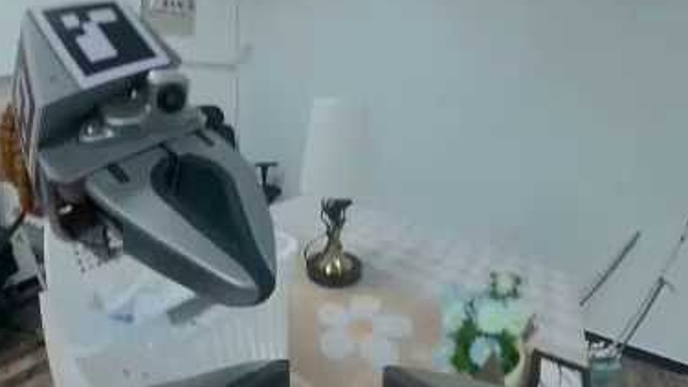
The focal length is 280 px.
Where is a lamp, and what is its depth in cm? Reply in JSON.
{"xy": [332, 153], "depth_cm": 48.8}
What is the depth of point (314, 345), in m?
0.45
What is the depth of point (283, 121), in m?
2.15
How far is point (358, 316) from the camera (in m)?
0.52
